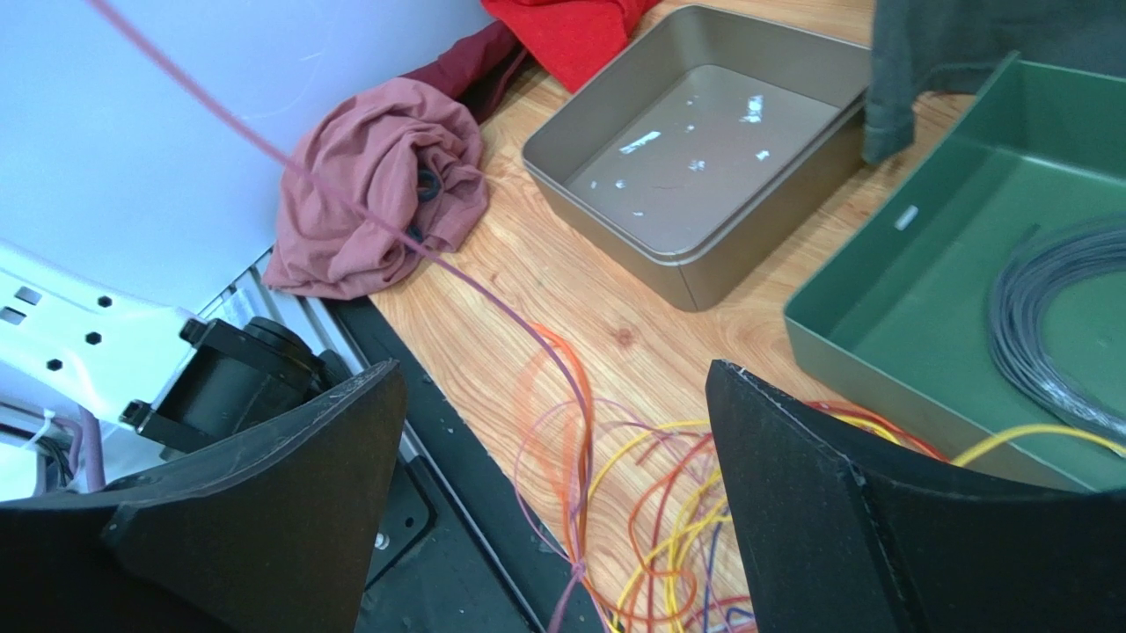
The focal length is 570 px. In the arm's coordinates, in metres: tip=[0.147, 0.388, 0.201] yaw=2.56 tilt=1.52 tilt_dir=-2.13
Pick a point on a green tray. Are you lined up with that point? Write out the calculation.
Green tray: at (1022, 170)
Where the gripper would land if lowered straight down: (710, 545)
Error right in the image ~ 0.207 m
Error up in the image ~ 0.179 m
Image right, in the arm's axes = (cos(yaw), sin(yaw)) = (cos(2.56), sin(2.56)) = (-0.836, 0.549)
Image up, in the arm's axes = (-sin(yaw), cos(yaw)) = (-0.549, -0.836)
Move = error right * image right + error up * image up = 0.207 * (-0.836, 0.549) + 0.179 * (-0.549, -0.836) = (-0.271, -0.036) m
New position = tip + move = (0.147, 0.388) + (-0.271, -0.036) = (-0.124, 0.352) m
Length of the move = sqrt((-0.271)**2 + (-0.036)**2) = 0.273 m
Lined up (within 0.02 m)? 0.273 >= 0.02, so no
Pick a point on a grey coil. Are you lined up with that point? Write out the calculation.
Grey coil: at (1061, 258)
Where the gripper would land if lowered straight down: (710, 545)
Error right in the image ~ 0.197 m
Error up in the image ~ 0.115 m
Image right, in the arm's axes = (cos(yaw), sin(yaw)) = (cos(2.56), sin(2.56)) = (-0.836, 0.549)
Image up, in the arm's axes = (-sin(yaw), cos(yaw)) = (-0.549, -0.836)
Move = error right * image right + error up * image up = 0.197 * (-0.836, 0.549) + 0.115 * (-0.549, -0.836) = (-0.228, 0.012) m
New position = tip + move = (0.147, 0.388) + (-0.228, 0.012) = (-0.081, 0.400) m
Length of the move = sqrt((-0.228)**2 + 0.012**2) = 0.228 m
Lined up (within 0.02 m)? 0.228 >= 0.02, so no
